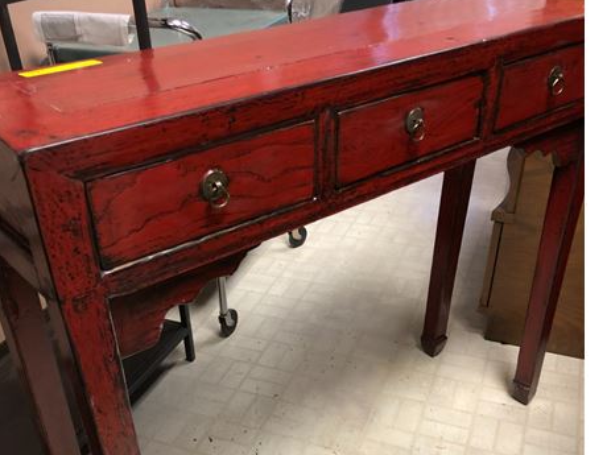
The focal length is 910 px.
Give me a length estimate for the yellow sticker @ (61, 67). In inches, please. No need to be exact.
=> 5 in
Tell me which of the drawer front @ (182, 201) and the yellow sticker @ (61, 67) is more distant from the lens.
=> the yellow sticker
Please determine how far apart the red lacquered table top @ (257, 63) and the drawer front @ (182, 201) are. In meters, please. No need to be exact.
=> 0.27 m
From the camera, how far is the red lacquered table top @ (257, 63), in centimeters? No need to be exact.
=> 129 cm
